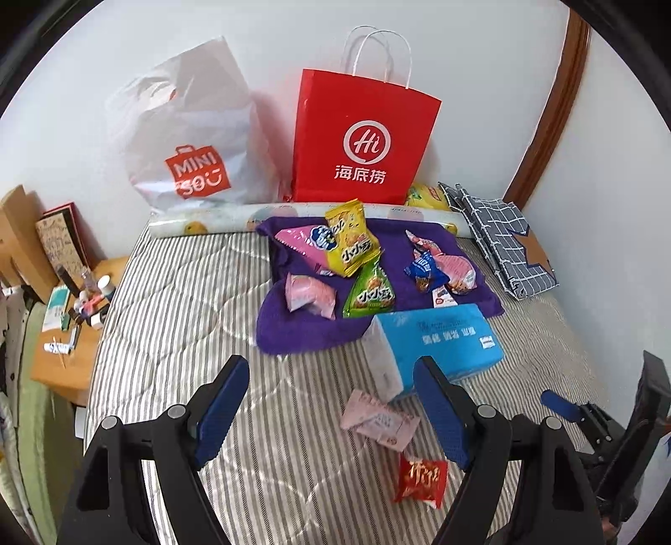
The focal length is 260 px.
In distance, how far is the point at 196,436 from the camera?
0.204 ft

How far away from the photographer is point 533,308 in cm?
41.6

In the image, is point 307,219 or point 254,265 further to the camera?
point 307,219

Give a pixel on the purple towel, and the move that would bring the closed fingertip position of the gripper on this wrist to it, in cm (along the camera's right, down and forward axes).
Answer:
(326,333), offset (-0.4, 1.0, 14.2)

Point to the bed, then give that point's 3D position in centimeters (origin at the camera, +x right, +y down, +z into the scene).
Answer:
(176, 302), at (-20.4, 1.5, 29.7)

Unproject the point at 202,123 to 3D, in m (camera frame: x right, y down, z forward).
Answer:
(-0.172, -0.225, 0.258)

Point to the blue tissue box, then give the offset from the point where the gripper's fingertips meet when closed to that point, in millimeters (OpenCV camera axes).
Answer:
(440,343), offset (115, 20, 118)

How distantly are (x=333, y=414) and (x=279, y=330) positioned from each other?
0.338 ft

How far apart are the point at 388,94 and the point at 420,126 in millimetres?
84

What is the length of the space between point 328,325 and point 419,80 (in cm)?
51.5

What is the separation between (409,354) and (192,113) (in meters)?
0.384

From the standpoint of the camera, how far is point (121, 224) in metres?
0.470

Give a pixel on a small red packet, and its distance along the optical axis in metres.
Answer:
(419, 479), 0.180 metres

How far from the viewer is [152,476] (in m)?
0.154

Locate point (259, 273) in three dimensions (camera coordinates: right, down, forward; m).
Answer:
(-0.101, -0.026, 0.357)

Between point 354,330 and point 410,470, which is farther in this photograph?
point 354,330

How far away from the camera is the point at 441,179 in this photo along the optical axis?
0.593 meters

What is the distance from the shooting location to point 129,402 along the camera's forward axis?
19.7 cm

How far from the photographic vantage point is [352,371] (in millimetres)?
278

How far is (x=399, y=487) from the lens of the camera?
0.592 feet

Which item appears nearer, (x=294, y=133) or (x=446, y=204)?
(x=294, y=133)

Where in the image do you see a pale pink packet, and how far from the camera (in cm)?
(379, 421), 22.0 cm

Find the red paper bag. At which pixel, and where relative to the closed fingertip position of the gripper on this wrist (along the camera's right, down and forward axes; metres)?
(362,138), offset (0.053, -0.294, 0.251)
